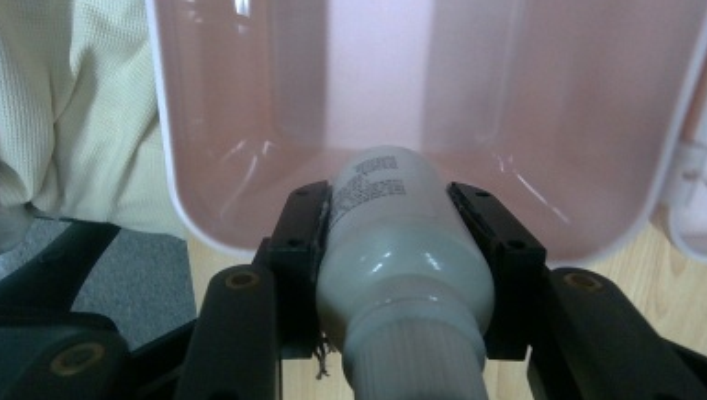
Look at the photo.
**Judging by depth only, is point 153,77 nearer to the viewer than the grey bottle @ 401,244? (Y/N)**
N.

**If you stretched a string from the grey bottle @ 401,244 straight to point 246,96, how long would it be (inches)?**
Approx. 6.9 inches.

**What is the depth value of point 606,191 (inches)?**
Approx. 6.1 inches.

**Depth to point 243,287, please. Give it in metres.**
Approx. 0.069 metres.

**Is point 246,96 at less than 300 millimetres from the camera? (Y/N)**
Y.

